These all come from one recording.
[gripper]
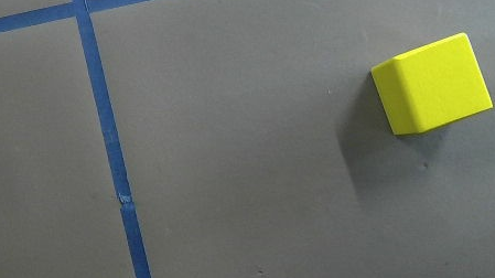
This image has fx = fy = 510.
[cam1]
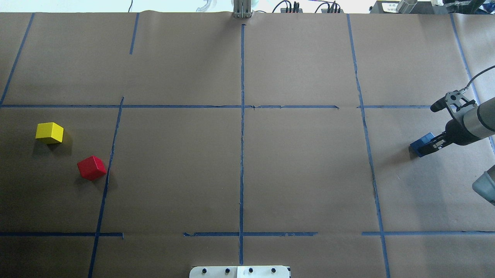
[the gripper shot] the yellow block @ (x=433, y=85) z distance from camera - 0.31 m
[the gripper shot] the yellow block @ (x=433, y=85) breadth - 0.06 m
